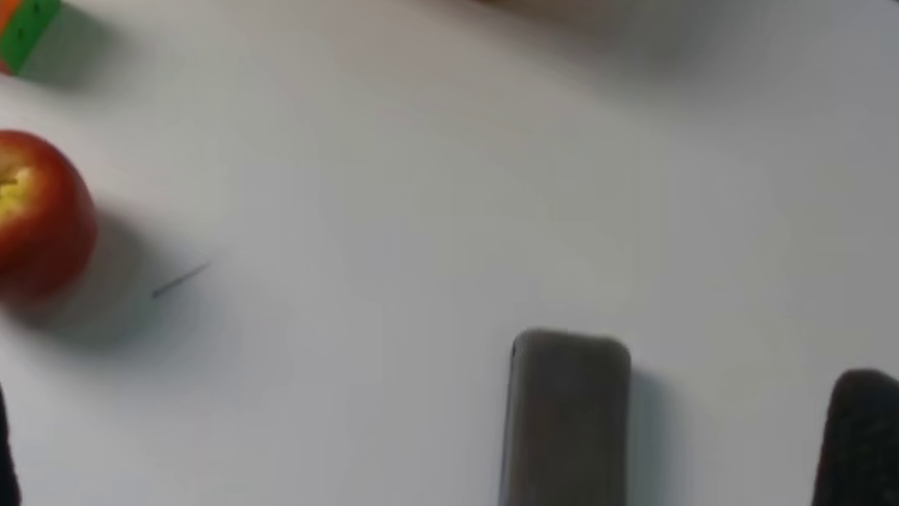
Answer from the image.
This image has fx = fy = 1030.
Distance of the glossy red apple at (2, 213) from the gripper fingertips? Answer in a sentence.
The gap from the gripper tips to the glossy red apple at (2, 213) is around 0.363 meters.
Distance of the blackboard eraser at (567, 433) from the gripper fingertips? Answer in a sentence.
The gap from the gripper tips to the blackboard eraser at (567, 433) is around 0.352 meters.
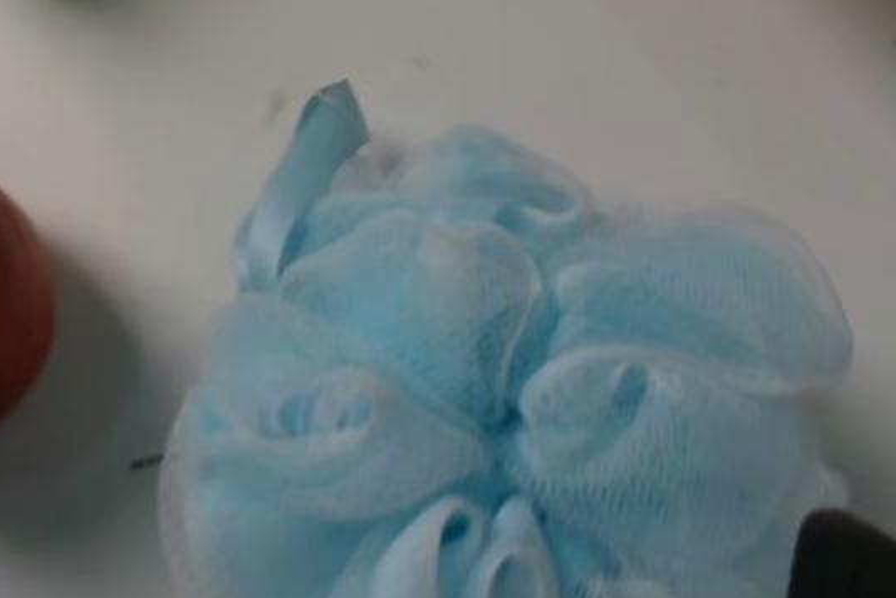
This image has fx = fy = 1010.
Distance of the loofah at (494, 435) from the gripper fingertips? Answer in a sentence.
The gap from the gripper tips to the loofah at (494, 435) is around 0.059 meters.
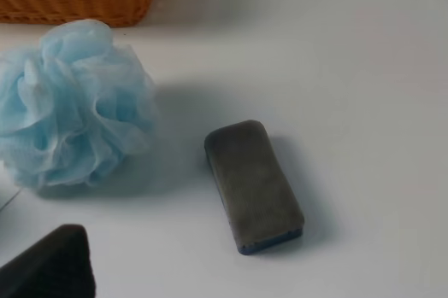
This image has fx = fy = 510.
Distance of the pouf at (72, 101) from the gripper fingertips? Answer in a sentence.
The gap from the gripper tips to the pouf at (72, 101) is around 0.293 meters.
